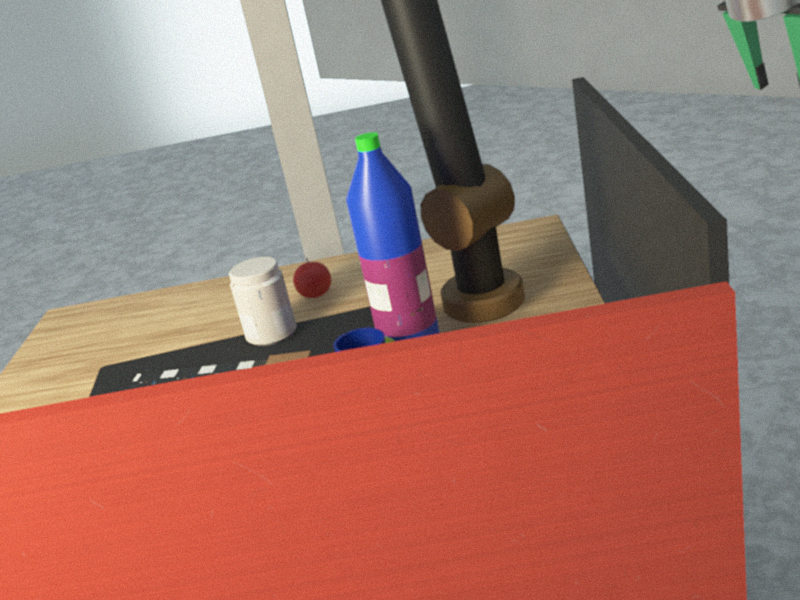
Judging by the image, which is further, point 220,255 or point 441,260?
point 220,255

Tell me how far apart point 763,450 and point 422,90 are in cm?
126.4

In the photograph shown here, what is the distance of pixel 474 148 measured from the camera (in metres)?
1.269

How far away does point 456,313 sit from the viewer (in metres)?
1.339

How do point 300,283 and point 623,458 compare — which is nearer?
point 623,458

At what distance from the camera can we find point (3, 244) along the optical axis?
4523 millimetres

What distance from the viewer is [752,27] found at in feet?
3.075

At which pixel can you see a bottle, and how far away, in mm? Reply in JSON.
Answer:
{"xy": [390, 245], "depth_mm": 1195}

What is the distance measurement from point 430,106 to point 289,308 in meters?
0.382

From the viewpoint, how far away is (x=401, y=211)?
118.4cm

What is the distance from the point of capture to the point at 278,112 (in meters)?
2.649

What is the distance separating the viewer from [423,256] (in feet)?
4.060

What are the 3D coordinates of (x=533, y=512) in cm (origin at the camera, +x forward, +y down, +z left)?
(82.4, 19.1, -12.0)

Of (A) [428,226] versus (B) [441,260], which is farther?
(B) [441,260]

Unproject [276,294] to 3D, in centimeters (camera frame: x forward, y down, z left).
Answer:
(136.8, -0.8, 18.4)

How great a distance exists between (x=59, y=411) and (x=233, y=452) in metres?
0.149

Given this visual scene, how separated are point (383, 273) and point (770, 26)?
362.7 centimetres

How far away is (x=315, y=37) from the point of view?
6.612m
